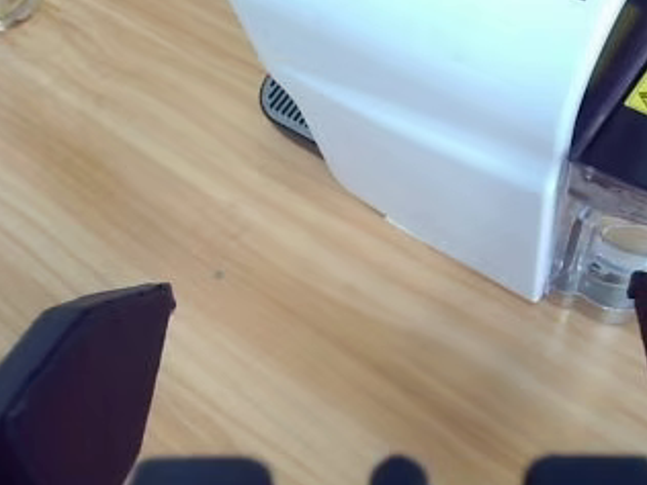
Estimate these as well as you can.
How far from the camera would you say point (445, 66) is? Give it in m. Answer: 0.250 m
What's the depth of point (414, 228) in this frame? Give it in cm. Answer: 41.3 cm
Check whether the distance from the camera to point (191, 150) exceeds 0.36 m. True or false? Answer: true
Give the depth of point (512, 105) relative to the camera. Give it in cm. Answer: 23.7 cm
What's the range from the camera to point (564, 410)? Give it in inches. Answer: 13.7 in
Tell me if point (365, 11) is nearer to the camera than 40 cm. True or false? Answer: true
